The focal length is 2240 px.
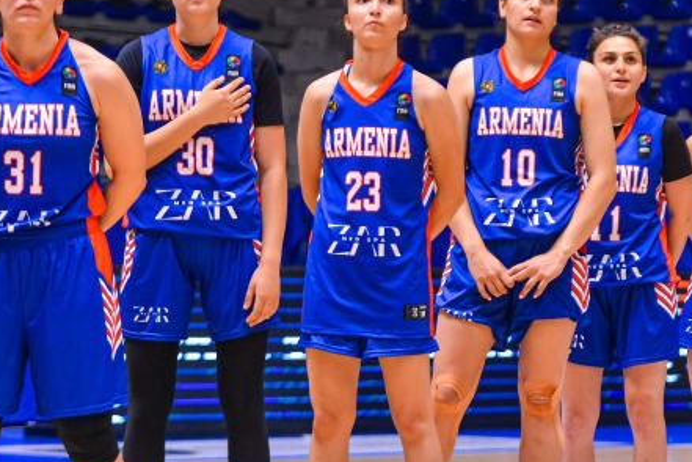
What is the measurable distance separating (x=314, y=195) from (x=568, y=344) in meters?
1.00

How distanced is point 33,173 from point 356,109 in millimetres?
1296

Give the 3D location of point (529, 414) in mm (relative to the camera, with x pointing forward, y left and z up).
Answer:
(7536, -617, -614)

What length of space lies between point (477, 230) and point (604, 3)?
586 inches

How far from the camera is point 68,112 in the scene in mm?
6366

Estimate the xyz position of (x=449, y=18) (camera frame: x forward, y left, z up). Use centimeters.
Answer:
(2300, -107, 219)

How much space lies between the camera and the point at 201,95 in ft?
22.7

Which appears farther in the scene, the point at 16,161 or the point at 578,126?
the point at 578,126

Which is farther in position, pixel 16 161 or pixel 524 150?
pixel 524 150

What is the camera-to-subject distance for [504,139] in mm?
7441

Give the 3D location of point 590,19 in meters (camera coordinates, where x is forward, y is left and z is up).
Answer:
(22.14, -2.43, 2.10)

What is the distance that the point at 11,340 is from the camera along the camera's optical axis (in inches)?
251

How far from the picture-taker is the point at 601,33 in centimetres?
850

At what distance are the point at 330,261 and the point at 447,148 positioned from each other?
20.6 inches

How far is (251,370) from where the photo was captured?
276 inches

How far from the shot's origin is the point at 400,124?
23.5 ft

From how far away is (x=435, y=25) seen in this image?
23.2m

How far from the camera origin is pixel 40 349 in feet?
20.9

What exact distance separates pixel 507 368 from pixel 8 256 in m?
10.2

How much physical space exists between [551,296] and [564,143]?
1.67 feet
